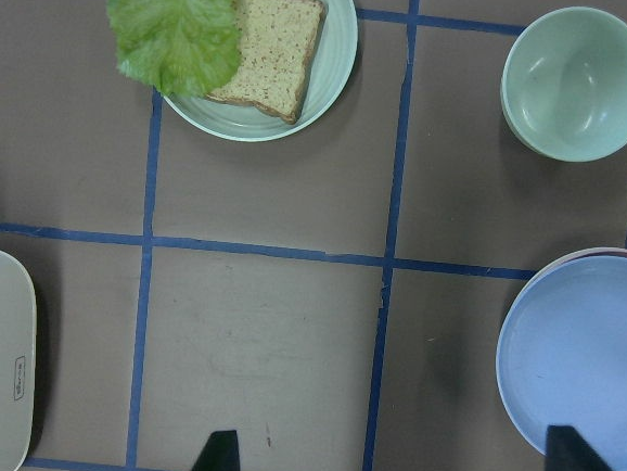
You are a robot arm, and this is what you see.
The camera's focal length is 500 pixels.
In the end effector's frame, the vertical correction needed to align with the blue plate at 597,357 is 8.2 cm down.
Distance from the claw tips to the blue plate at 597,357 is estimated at 42.5 cm.
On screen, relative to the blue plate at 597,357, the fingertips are lower.
